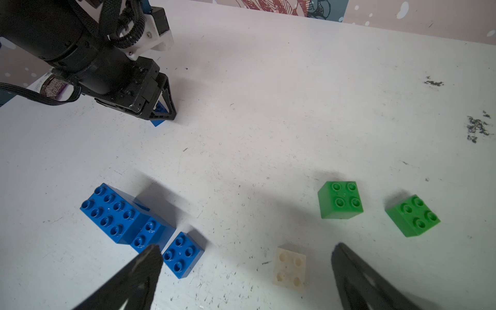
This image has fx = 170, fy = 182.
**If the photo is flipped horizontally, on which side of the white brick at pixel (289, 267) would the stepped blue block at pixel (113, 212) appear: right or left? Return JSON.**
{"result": "right"}

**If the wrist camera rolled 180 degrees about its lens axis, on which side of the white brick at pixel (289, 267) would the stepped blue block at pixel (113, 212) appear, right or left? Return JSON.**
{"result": "right"}

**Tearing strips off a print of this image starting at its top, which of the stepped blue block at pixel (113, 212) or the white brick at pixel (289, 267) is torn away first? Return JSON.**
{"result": "the stepped blue block"}

